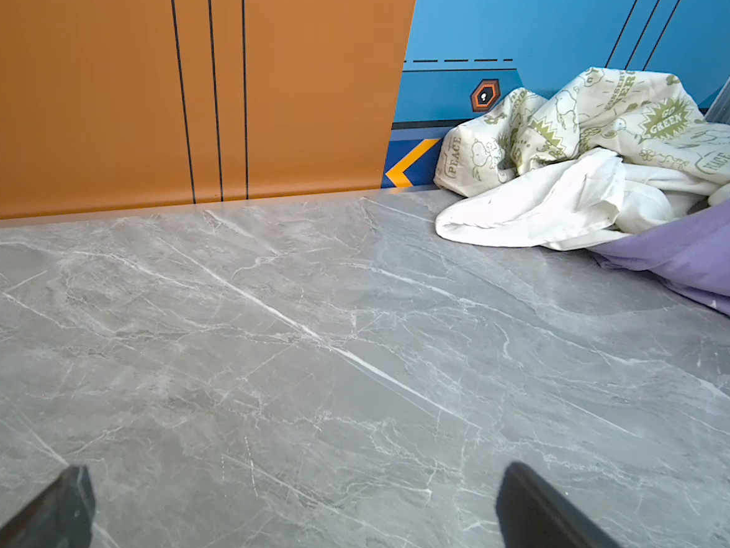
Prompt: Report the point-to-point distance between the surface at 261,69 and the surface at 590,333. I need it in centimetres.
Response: They're about 43.6 cm apart.

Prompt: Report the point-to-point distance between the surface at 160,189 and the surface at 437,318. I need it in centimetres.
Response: They're about 37.4 cm apart.

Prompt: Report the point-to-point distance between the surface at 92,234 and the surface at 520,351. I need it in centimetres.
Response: They're about 46.3 cm apart.

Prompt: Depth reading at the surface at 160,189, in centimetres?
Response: 50.8 cm from the camera.

